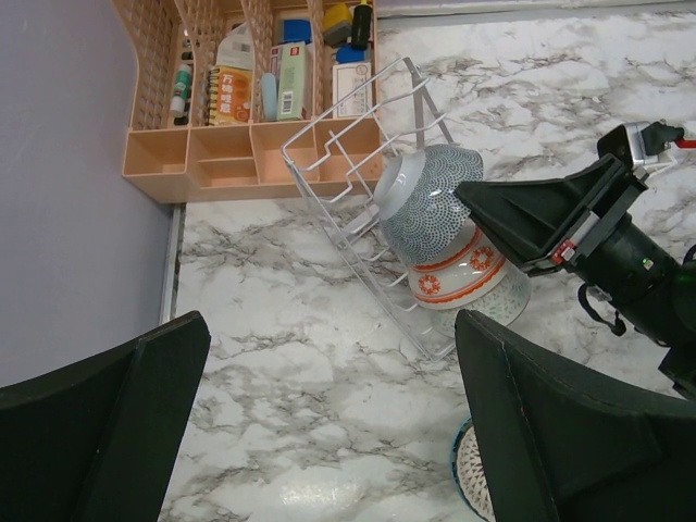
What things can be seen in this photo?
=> Bowls, a wire rack, an organizer with bottles and boxes, robot grippers
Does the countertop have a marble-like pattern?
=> Yes, the surface is white with grey marble-like veins.
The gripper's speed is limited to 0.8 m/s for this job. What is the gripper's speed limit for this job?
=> The gripper's speed limit is 0.8 m/s.
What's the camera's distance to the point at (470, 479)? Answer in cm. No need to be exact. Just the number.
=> 43
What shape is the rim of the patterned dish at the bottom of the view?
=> Round and curved
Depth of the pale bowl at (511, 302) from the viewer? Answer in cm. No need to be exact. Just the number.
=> 41
